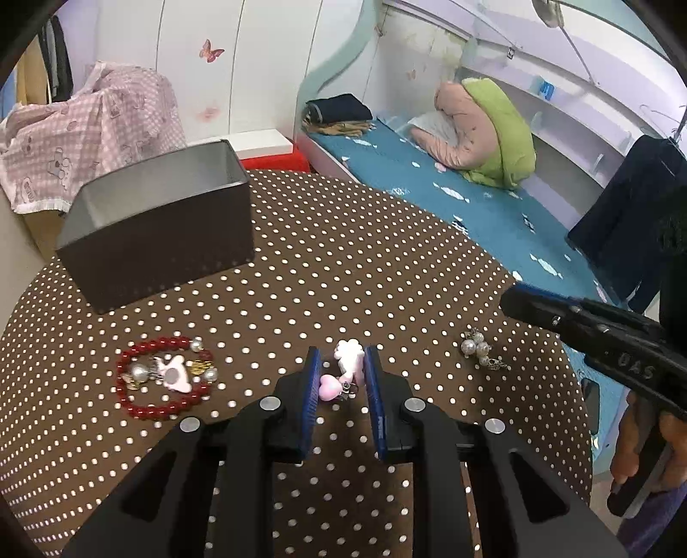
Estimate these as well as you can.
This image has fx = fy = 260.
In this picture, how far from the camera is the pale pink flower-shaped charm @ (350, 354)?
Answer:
0.130 m
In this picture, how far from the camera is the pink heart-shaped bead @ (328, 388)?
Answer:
0.115 m
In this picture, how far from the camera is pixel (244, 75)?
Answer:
0.961 m
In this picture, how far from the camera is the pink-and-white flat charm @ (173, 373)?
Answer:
0.123 m
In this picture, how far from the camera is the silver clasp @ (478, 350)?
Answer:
0.172 m
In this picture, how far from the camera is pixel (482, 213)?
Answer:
0.954 m
